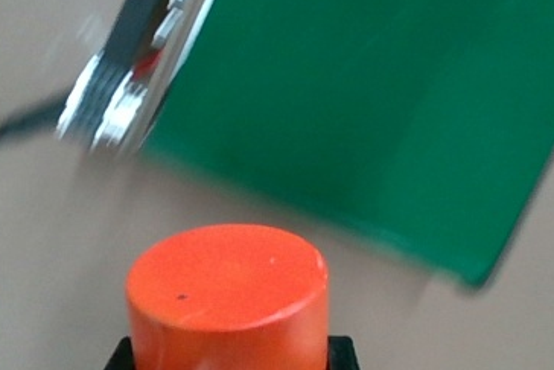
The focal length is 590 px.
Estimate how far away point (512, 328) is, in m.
0.332
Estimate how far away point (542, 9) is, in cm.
22.5
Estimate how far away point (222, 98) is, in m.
0.206
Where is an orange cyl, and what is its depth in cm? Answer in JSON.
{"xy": [227, 299], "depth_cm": 12.3}
